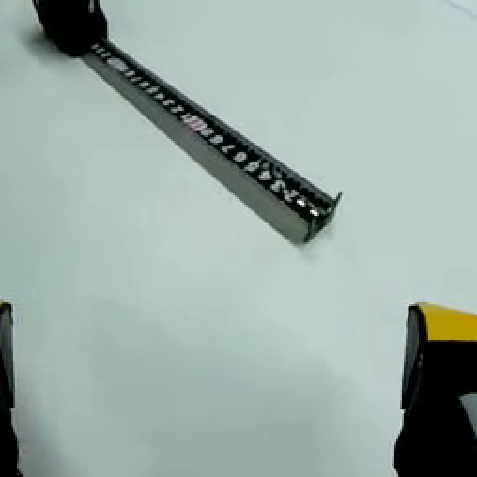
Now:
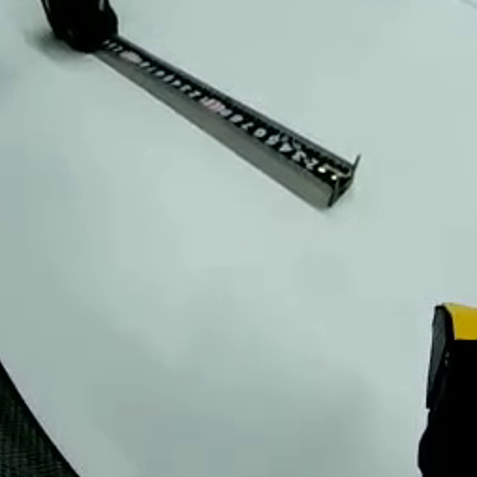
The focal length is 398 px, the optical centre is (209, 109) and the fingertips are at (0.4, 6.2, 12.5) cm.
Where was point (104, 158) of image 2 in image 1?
[80, 174]
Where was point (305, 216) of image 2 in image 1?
[281, 250]
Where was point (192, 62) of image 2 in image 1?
[179, 74]
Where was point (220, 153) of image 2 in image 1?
[200, 175]
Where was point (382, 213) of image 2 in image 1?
[360, 251]
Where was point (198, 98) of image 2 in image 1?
[180, 114]
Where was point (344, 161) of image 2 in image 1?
[325, 195]
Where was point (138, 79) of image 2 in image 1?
[122, 89]
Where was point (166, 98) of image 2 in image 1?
[148, 112]
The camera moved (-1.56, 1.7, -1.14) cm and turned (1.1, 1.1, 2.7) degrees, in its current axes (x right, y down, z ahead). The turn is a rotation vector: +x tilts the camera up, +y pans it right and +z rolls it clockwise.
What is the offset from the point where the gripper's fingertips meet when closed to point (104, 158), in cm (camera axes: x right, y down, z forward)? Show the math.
In image 1: (80, 174)
Lens distortion: small
Corrected for the turn = (80, 174) rotated by (-1.1, -1.1, -2.7) degrees = (74, 189)
Shift in y = 189 - 158 = 31 px
Pixels from centre = 189 - 109 = 80 px
Depth = (focal length * move down - pixels from centre * move ahead) / shift = (398 * 1.7 - 80 * (-1.14)) / 31 = (676.6 - (-91.2)) / 31 = 767.8 / 31 = 24.8 cm
Right of the camera: about -6.7 cm
Down from the camera: about 3.1 cm
Offset = (right, down, depth) - fingertips = (-6.7, 3.1, 24.8) - (0.4, 6.2, 12.5) = (-7.1, -3.1, 12.3) cm
Is that point where the fingertips would close? no
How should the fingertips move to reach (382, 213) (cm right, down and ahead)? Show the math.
In image 1: (360, 251)
Lens distortion: too large to triangulate
Estimated depth: about 19.4 cm
Right of the camera: about 9.3 cm
Down from the camera: about 5.5 cm
Offset = (right, down, depth) - fingertips = (9.3, 5.5, 19.4) - (0.4, 6.2, 12.5) = (8.9, -0.7, 6.9) cm
Is that point where the fingertips would close? no
